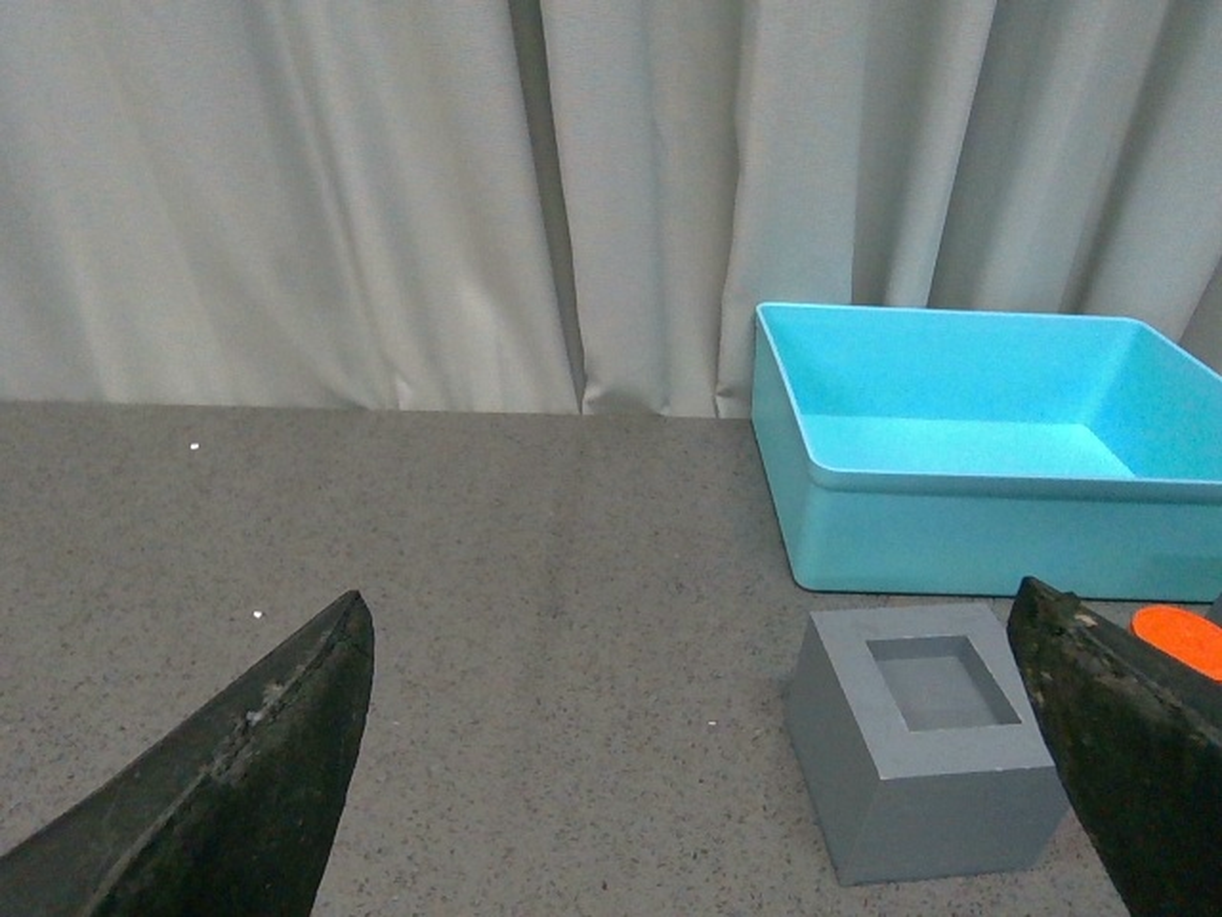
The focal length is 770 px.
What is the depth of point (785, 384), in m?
0.502
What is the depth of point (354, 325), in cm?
63.6
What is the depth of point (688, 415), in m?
0.676
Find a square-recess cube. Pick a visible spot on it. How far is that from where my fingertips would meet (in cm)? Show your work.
Where the fingertips would meet: pixel (686, 608), depth ≈ 10.2 cm
Square-recess cube: pixel (927, 734), depth ≈ 30.4 cm
Ahead = object depth − fingertip depth = 30.4 − 10.2 = 20.2 cm
Right of the fingertips ≈ 11.7 cm
Down from the fingertips ≈ 8.8 cm
Distance = √(ahead² + right² + down²) = √(20.2² + 11.7² + 8.8²) = 24.9 cm
